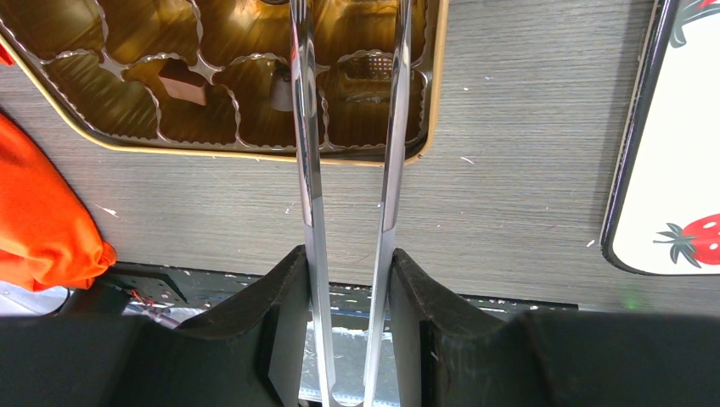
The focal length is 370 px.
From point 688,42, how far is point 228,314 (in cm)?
20.5

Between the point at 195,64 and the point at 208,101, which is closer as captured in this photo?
the point at 195,64

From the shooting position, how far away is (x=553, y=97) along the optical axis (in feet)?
0.618

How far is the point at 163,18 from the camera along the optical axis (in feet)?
0.553

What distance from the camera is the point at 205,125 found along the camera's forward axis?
18.2 cm

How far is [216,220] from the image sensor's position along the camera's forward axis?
335mm

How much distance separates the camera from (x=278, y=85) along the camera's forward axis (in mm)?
170

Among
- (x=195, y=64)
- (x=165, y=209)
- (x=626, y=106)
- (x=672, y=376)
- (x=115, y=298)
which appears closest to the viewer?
(x=672, y=376)

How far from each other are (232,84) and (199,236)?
24.2 centimetres

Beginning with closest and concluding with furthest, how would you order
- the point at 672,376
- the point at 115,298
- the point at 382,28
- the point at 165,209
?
the point at 672,376 < the point at 382,28 < the point at 165,209 < the point at 115,298

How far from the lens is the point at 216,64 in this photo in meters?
0.142

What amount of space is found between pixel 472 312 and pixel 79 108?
0.205 m

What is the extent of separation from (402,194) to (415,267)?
0.502ft

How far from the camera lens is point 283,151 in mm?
175

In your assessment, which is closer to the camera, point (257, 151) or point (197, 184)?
point (257, 151)

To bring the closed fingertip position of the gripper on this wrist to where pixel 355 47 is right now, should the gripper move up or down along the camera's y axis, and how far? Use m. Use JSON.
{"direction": "up", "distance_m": 0.088}

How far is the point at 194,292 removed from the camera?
1.561 ft

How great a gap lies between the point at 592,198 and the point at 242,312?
0.782ft

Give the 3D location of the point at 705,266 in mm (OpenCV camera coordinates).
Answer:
(235, 39, 245)

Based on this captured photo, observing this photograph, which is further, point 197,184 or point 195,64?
point 197,184

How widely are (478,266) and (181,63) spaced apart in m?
0.267

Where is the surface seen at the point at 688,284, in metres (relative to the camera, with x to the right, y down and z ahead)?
(0.262, 0.060, 0.286)

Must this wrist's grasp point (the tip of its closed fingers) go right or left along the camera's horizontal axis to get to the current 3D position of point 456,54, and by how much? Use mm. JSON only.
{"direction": "right", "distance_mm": 53}

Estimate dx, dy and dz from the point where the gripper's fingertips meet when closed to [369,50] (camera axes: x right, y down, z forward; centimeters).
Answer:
(0.9, -8.6, 0.9)

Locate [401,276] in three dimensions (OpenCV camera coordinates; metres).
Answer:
(0.013, 0.020, 0.107)

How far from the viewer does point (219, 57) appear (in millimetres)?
143

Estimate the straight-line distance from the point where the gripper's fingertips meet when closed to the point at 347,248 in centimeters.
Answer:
18.4
